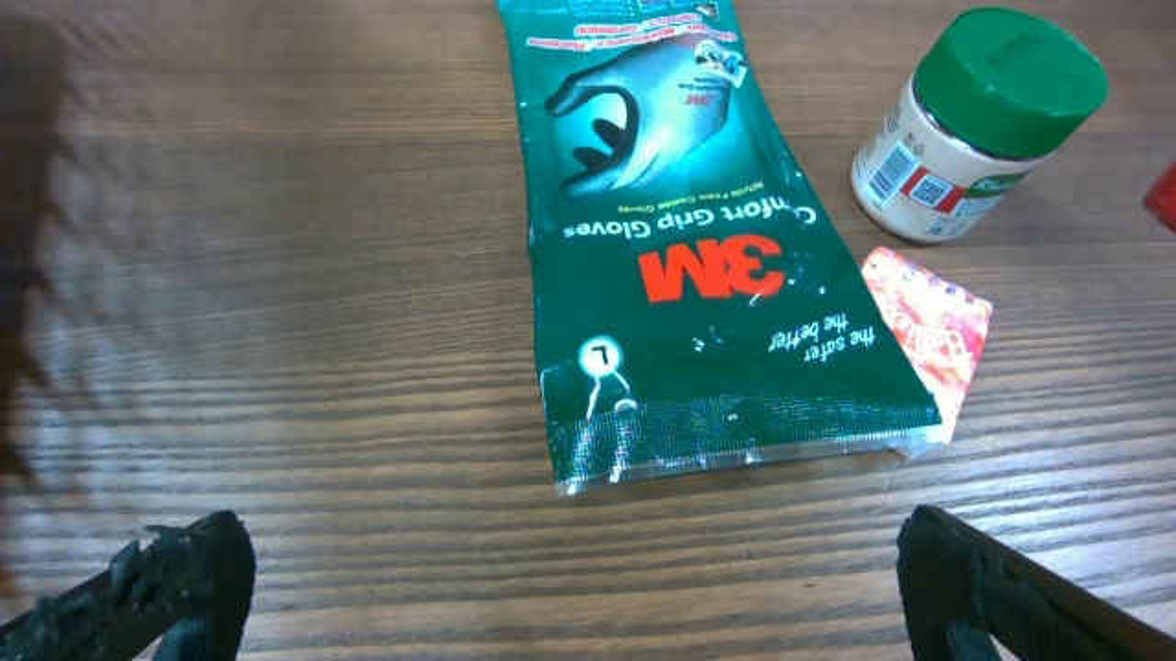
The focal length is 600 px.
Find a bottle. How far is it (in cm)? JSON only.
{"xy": [1006, 85], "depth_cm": 23.1}
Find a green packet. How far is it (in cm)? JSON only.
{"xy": [721, 360], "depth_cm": 22.0}
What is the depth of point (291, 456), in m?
0.215
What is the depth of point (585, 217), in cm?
25.7
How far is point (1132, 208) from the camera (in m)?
0.326
